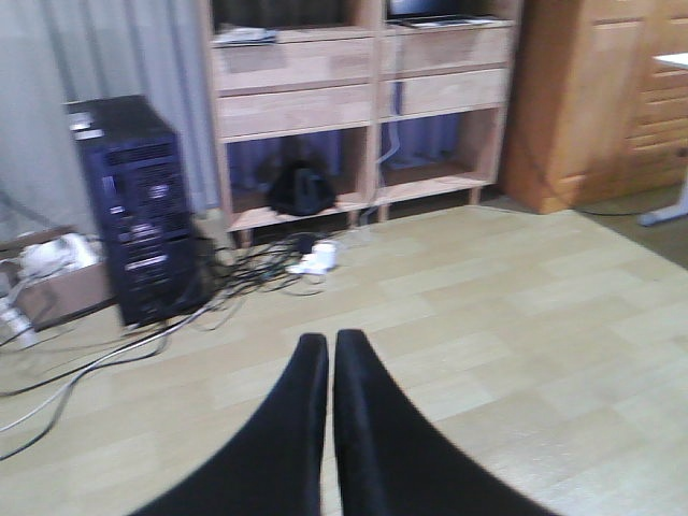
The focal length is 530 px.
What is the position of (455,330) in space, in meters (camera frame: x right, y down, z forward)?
(0.366, 0.285, 1.591)

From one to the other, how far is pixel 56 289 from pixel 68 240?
0.187 m

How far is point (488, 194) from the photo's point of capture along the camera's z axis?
247.2cm

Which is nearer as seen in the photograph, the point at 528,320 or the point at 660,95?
the point at 528,320

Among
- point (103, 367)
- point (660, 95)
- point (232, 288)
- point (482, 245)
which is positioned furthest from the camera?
point (660, 95)

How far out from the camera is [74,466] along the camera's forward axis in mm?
1198

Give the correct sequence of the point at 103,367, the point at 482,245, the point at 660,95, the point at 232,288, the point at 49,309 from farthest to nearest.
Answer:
the point at 660,95, the point at 482,245, the point at 232,288, the point at 49,309, the point at 103,367

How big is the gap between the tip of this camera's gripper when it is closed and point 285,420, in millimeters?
41

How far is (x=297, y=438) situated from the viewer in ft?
0.246

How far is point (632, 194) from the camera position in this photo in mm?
2414

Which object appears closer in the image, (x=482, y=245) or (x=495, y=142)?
(x=482, y=245)

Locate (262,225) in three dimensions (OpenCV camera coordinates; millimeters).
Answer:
(-265, -38, 2019)

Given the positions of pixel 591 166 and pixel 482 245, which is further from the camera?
pixel 591 166

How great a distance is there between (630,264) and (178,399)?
1570 mm

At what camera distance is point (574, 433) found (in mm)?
1245

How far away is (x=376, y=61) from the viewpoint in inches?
73.50

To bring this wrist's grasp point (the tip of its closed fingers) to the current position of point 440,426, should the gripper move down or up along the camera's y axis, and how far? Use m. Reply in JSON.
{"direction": "down", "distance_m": 0.424}

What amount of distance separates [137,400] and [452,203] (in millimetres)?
1556

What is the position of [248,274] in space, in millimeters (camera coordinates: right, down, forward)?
(-295, 139, 1874)

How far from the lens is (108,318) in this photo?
168.3 centimetres

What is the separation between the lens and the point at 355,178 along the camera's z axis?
7.283 feet

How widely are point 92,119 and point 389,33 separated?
1.003 m

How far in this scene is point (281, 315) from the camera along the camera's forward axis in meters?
1.677

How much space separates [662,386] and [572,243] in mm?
765

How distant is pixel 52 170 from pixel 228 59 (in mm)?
856

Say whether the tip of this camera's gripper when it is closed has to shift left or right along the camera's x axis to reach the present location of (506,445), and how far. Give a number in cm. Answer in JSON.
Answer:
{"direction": "right", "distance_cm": 39.6}

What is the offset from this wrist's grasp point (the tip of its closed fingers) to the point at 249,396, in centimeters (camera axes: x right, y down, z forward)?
(-21.3, 38.4, 125.3)
